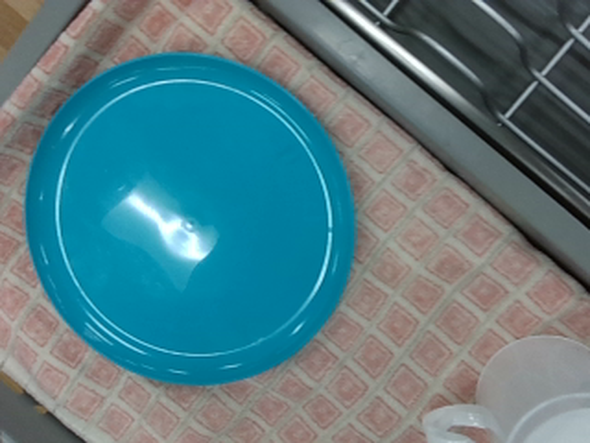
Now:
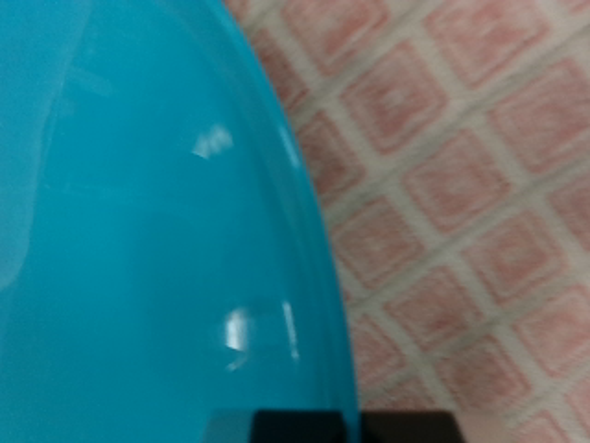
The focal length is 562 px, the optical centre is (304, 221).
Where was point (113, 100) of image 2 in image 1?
[114, 166]
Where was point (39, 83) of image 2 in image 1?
[78, 167]
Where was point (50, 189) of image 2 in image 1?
[88, 215]
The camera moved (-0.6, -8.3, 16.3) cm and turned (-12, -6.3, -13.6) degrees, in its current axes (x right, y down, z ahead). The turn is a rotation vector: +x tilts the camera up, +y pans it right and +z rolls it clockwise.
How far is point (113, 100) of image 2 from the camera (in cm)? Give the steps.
Match in image 1: (114, 166)
Lens distortion: small
Without the rotation = (114, 166) rotated by (12, 6.3, 13.6) degrees = (205, 10)
Disparity in x = 205 - 113 = 92 px
Pixels from centre = 205 - 304 = -99 px
Depth = (focal length * move right - pixels from centre * move ahead) / disparity = (562 * (-0.6) - (-99) * 16.3) / 92 = (-337.2 - (-1613.7)) / 92 = 1276.5 / 92 = 13.9 cm
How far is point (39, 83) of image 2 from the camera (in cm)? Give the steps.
Match in image 1: (78, 167)
Lens distortion: small
Without the rotation = (78, 167) rotated by (12, 6.3, 13.6) degrees = (170, 3)
Disparity in x = 170 - 39 = 131 px
Pixels from centre = 170 - 304 = -134 px
Depth = (focal length * move right - pixels from centre * move ahead) / disparity = (562 * (-0.6) - (-134) * 16.3) / 131 = (-337.2 - (-2184.2)) / 131 = 1847 / 131 = 14.1 cm
